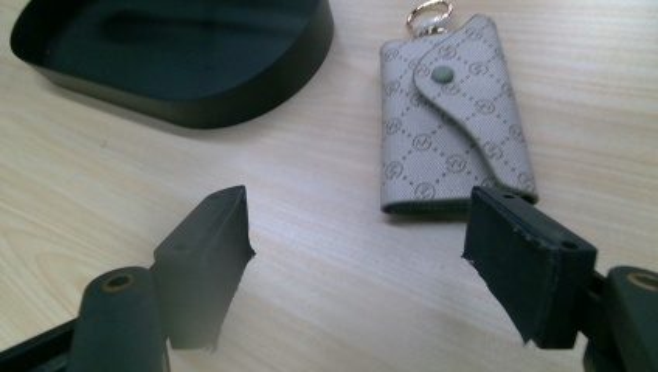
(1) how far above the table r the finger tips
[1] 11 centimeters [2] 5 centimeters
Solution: 2
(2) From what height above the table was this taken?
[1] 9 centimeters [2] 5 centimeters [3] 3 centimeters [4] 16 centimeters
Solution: 4
